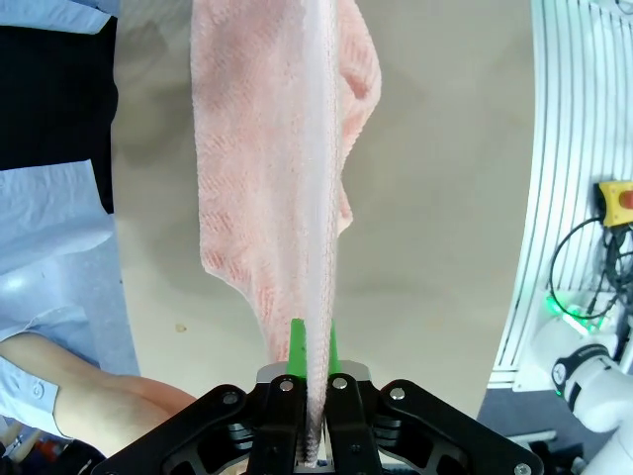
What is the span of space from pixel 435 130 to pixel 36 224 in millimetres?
519

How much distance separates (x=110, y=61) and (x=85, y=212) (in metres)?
0.227

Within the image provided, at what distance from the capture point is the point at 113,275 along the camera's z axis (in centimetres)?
52.3

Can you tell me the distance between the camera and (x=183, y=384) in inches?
22.10

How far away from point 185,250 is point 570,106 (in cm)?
70.6

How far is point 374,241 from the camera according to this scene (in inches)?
18.20

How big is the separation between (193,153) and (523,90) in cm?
45.1

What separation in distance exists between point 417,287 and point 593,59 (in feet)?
1.878

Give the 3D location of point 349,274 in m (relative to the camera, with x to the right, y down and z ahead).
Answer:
(0.046, 0.042, 0.477)

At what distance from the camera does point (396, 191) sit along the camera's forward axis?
442 millimetres

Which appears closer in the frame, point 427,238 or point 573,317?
point 427,238

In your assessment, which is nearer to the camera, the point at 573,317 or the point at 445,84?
the point at 445,84

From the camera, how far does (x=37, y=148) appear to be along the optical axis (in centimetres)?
34.2

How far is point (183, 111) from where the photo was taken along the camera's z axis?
17.32 inches

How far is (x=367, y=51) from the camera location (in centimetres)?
37.3

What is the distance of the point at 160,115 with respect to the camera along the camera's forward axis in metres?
0.444

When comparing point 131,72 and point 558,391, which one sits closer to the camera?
point 131,72

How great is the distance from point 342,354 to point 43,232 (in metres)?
0.451

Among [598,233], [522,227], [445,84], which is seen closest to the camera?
[445,84]

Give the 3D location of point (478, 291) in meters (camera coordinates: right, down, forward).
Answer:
(0.229, 0.068, 0.466)

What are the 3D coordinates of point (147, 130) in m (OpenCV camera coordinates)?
(-0.236, -0.160, 0.451)

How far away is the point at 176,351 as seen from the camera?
1.784ft

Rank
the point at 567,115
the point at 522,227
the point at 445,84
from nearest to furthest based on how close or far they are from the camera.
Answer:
the point at 445,84 < the point at 522,227 < the point at 567,115
